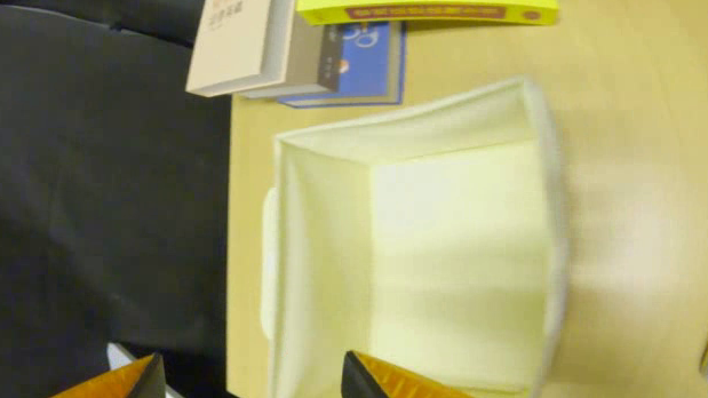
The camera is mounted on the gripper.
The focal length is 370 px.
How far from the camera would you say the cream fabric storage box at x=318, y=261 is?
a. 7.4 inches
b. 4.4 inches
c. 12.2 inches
c
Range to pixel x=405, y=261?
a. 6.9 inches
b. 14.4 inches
b
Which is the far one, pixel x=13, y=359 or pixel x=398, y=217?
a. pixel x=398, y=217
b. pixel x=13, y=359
b
